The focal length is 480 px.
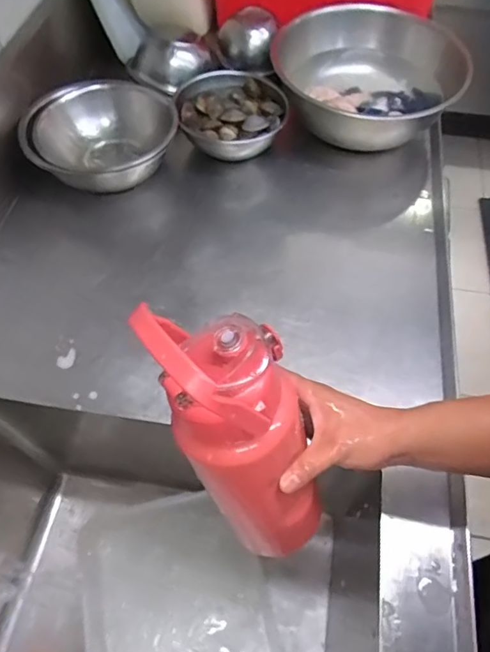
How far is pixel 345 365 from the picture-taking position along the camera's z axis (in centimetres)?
63.5

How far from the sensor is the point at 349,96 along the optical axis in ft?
2.73

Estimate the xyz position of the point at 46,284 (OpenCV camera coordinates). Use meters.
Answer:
(-0.276, -0.058, 0.687)

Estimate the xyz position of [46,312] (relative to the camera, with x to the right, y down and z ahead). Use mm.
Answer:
(-269, -19, 668)

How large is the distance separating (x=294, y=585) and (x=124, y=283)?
0.55 metres

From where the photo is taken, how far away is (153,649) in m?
0.74

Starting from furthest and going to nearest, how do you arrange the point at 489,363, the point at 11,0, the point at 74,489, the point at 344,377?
1. the point at 489,363
2. the point at 74,489
3. the point at 11,0
4. the point at 344,377

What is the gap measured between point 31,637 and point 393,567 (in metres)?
0.58

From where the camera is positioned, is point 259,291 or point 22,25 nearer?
point 259,291

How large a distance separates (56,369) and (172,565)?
0.38m

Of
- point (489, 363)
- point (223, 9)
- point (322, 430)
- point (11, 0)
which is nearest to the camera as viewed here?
point (322, 430)

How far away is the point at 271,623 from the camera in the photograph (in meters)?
0.76

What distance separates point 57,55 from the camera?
3.040 ft

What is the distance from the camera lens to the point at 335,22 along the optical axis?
0.87 meters

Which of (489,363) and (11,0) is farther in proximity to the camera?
(489,363)

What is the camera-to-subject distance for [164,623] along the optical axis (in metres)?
0.75

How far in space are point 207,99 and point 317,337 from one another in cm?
46.9

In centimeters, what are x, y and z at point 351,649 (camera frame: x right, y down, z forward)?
(14.6, 44.2, 67.3)

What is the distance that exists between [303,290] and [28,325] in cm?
38.1

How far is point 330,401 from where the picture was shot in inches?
17.17

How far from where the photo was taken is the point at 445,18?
1.39 meters

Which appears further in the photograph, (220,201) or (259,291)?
(220,201)

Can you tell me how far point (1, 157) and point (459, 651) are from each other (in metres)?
0.88
